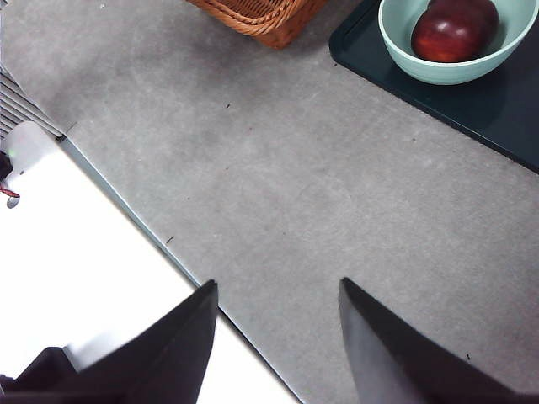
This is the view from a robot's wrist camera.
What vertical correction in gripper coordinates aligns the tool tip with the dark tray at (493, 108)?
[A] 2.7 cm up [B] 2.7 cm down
A
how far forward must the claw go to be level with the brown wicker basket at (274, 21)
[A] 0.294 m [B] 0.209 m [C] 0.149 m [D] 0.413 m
A
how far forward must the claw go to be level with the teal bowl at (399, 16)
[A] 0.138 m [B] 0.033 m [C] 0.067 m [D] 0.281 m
D
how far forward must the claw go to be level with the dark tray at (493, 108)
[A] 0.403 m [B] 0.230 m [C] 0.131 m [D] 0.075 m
B
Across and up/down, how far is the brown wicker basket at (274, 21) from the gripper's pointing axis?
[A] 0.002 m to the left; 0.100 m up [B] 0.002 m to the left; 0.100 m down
A
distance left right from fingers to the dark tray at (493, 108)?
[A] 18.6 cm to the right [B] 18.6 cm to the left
A
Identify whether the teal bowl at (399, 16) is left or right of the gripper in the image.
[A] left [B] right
B
